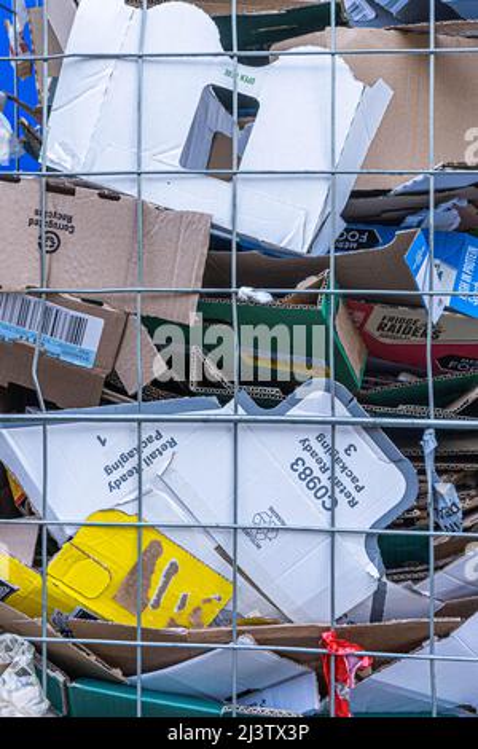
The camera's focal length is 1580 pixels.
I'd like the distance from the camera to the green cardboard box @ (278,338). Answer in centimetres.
About 167.3 centimetres.
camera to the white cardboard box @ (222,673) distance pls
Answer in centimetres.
About 164.7 centimetres.
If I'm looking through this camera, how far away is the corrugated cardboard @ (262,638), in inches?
About 64.5 inches.
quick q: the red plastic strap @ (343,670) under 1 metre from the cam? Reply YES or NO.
NO.
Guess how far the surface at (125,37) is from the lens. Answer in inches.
About 65.7 inches.
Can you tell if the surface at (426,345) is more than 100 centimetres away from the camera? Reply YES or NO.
YES.
